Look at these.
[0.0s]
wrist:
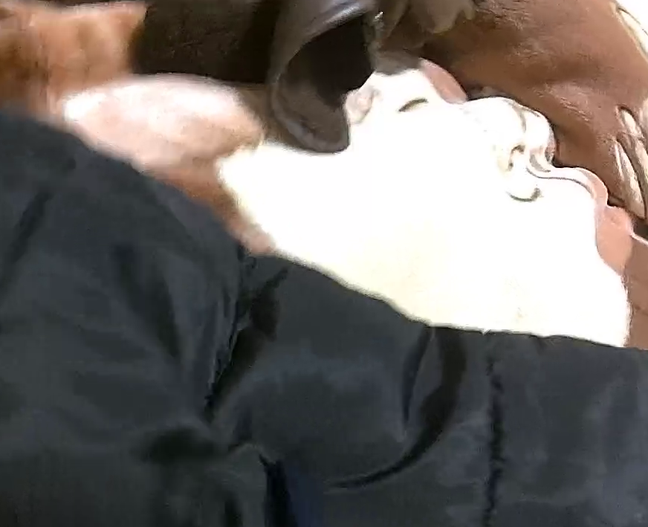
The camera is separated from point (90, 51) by 223 millimetres.
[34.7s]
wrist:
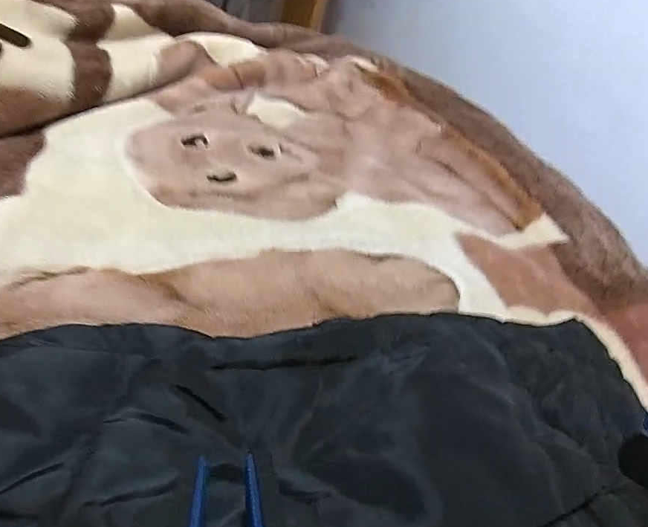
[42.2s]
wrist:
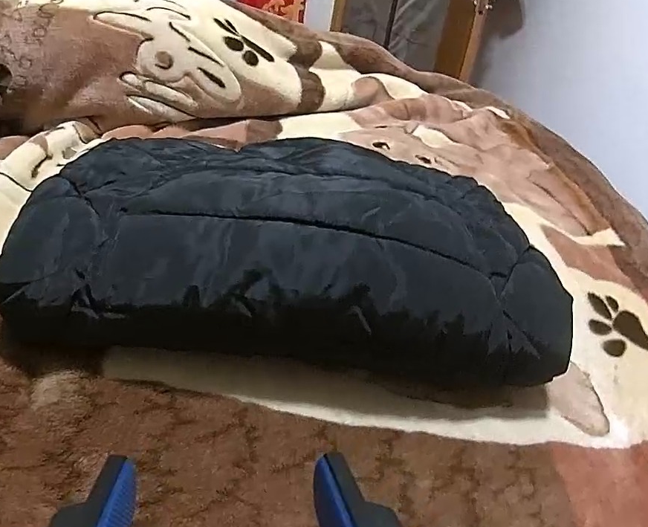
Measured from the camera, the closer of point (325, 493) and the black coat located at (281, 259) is point (325, 493).
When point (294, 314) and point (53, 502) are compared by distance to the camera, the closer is point (53, 502).
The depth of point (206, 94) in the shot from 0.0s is 221 millimetres.
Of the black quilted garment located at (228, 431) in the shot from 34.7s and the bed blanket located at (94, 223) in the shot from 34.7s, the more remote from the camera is the bed blanket.
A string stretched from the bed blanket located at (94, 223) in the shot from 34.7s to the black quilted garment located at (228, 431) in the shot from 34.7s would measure 280 millimetres.
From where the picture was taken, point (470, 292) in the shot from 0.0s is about 201 millimetres away.
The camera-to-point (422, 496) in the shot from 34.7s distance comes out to 134 millimetres.
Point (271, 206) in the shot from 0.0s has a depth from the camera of 190 millimetres.
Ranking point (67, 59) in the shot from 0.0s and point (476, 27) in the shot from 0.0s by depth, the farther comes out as point (476, 27) in the shot from 0.0s.
